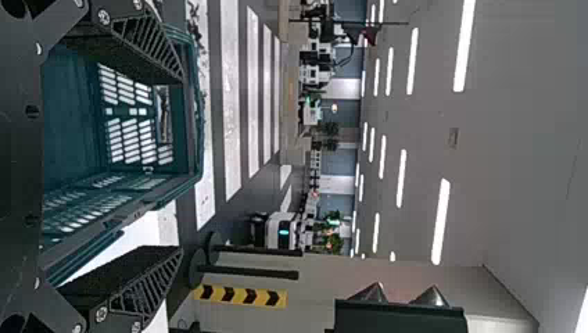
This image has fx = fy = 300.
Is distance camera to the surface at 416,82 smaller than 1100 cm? Yes
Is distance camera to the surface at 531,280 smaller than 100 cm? No
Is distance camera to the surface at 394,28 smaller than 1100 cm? Yes
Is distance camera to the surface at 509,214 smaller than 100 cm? No
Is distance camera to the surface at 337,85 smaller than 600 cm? No
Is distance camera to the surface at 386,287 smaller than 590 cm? Yes
